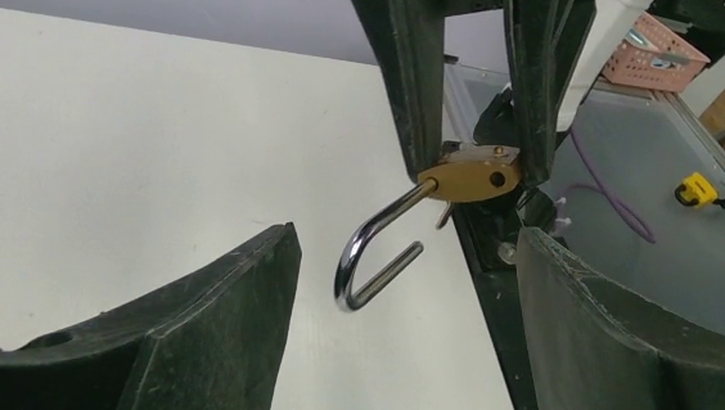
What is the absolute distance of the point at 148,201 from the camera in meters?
0.543

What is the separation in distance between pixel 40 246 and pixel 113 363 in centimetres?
47.8

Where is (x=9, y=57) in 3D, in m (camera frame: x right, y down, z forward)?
(-0.370, -0.158, 0.623)

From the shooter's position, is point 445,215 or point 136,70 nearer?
point 445,215

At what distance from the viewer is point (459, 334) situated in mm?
528

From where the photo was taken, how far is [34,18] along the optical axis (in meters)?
0.675

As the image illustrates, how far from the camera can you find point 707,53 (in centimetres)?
159.0

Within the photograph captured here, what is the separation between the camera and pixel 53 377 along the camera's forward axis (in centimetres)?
5.7

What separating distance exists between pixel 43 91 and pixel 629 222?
0.704 meters

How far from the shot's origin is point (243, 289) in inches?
4.25

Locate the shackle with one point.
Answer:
[369,257]

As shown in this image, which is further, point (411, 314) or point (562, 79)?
point (411, 314)

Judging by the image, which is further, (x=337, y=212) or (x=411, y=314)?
(x=337, y=212)

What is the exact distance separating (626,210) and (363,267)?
403 mm

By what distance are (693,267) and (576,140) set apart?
245 mm

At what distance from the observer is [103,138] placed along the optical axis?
580mm

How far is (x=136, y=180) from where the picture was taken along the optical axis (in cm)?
55.4

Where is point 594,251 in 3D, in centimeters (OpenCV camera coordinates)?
(28.4, 5.7, 65.8)
